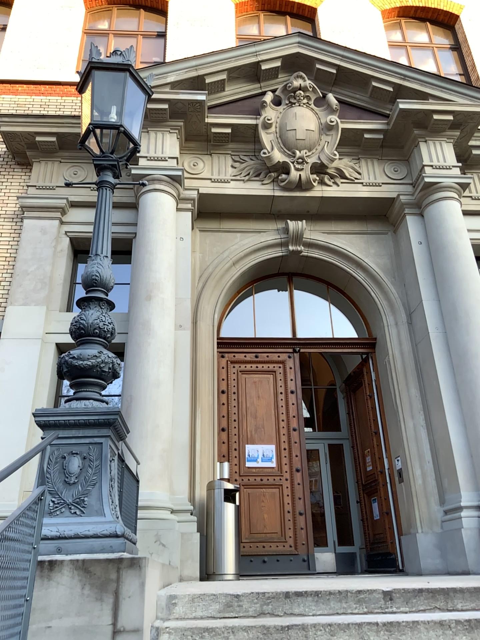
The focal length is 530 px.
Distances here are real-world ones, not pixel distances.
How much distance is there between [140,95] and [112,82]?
403 millimetres

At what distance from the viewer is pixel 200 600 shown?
9.64 ft

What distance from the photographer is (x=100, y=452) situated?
2934 millimetres

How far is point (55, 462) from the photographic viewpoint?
2660mm

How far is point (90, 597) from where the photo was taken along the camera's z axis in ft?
7.82

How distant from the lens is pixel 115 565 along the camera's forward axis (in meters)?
2.46

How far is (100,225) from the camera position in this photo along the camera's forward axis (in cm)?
371

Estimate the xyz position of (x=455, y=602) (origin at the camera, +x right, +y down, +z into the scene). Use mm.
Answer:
(1222, 1635, 3002)

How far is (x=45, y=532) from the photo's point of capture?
7.59ft

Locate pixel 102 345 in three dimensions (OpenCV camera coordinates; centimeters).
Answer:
(-85, 20, 330)

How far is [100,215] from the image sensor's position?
12.2ft

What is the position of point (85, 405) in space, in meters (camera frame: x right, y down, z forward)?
(-0.87, 0.52, 3.00)

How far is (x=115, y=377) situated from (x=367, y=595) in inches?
76.2

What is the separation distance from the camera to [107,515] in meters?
2.76

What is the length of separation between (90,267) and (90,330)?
1.47ft
